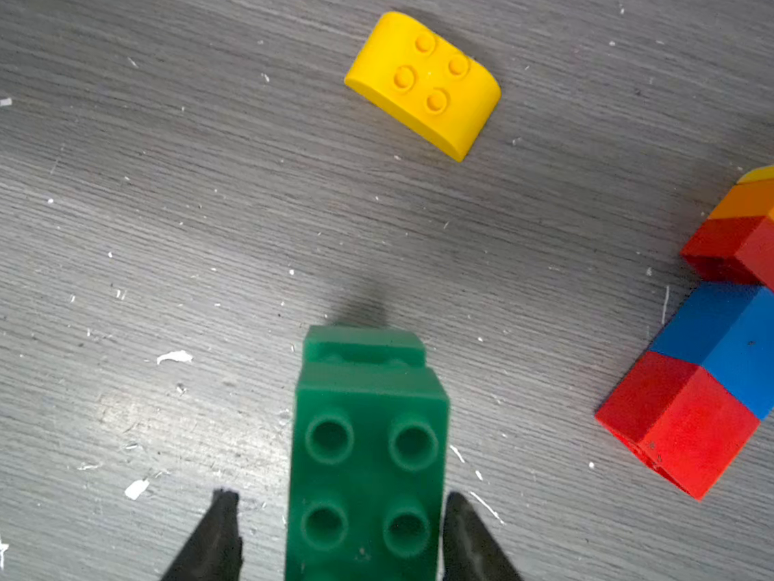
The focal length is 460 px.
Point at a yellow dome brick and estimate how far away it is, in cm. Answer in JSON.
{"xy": [422, 82], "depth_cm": 18.6}
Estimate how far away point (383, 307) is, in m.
0.208
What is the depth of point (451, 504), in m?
0.088
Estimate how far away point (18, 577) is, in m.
0.214
